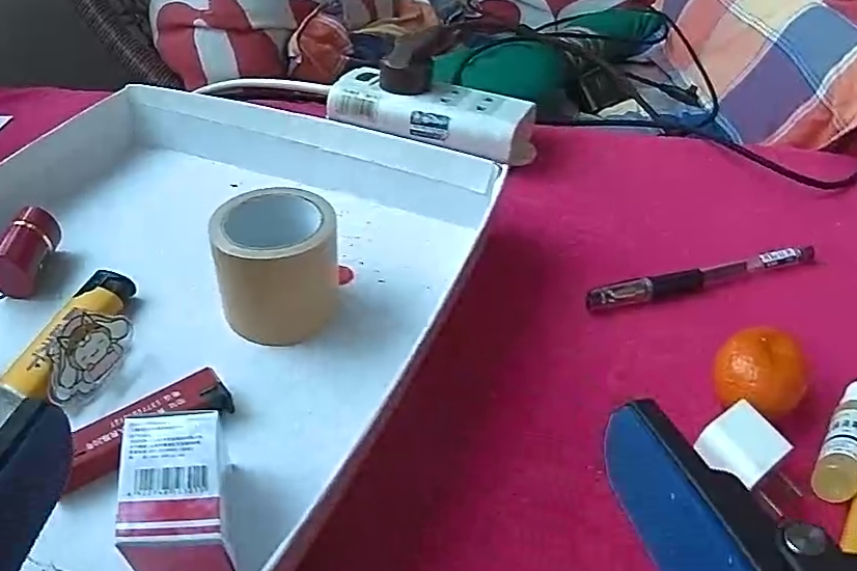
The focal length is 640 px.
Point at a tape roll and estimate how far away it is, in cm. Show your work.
Position in the image: (276, 279)
Opposite edges: (268, 186), (284, 346)
Apparent size = √((284 - 268)² + (346 - 186)²) = 161 px
True size ≈ 6.7 cm
Depth = focal length · true size / apparent size = 640 · 6.7 / 161 = 26.6 cm
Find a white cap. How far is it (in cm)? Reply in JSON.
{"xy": [743, 440], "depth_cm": 17.6}
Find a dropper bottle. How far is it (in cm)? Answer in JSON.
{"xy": [847, 440], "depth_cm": 17.1}
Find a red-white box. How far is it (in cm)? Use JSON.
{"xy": [174, 495], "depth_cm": 17.1}
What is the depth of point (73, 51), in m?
0.79
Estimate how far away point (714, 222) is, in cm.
31.2
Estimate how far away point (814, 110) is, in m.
0.36
